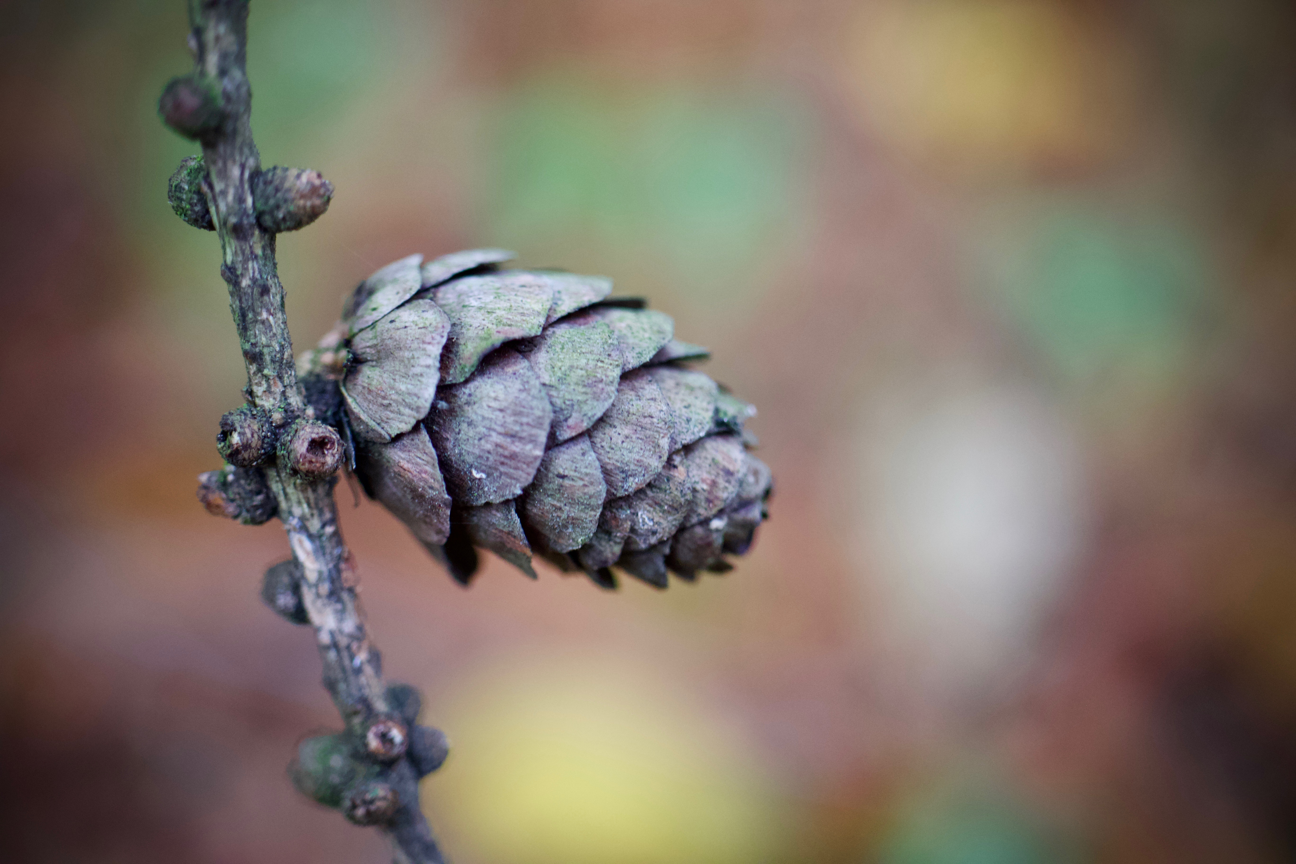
the pine cone breadth = 0.9 in
the pine cone longest dimension = 1.3 in
